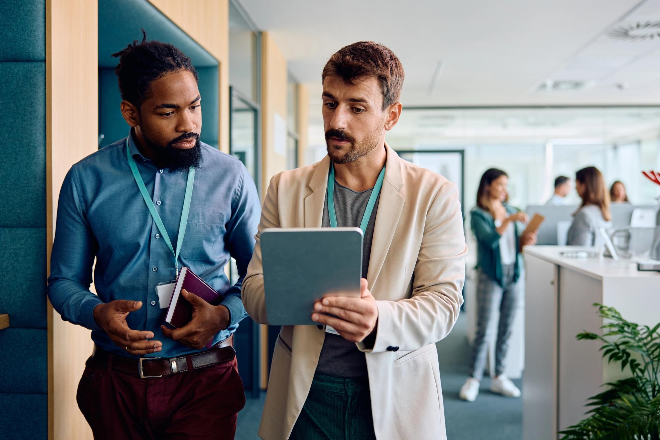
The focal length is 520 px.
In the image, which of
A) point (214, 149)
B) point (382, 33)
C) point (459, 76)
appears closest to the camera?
point (214, 149)

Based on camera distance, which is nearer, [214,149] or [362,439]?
[362,439]

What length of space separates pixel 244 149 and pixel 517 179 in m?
5.78

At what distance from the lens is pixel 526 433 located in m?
2.92

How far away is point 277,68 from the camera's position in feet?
17.6

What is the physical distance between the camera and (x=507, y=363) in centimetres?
450

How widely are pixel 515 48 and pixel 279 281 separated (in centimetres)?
518

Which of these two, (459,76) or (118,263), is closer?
(118,263)

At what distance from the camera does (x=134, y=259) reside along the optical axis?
54.6 inches

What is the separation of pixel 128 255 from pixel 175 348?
0.28m

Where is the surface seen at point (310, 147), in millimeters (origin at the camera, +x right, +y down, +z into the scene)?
(-375, -1388, 9893)

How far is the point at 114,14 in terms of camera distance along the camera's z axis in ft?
7.94

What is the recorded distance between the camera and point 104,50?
3.05 metres

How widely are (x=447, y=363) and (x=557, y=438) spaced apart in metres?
2.53

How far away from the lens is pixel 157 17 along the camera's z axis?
2.49m

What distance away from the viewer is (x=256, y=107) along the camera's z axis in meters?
4.70

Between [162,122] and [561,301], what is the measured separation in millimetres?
1928

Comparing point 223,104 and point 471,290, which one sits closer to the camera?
point 223,104

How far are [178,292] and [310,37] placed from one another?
4.24 m

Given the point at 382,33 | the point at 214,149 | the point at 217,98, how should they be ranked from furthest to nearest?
1. the point at 382,33
2. the point at 217,98
3. the point at 214,149

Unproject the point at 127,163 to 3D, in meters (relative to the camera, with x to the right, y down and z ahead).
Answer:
(-0.57, -0.16, 1.45)

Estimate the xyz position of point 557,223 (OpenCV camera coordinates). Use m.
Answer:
(2.25, 0.03, 5.12)

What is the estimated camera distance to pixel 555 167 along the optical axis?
8655 mm
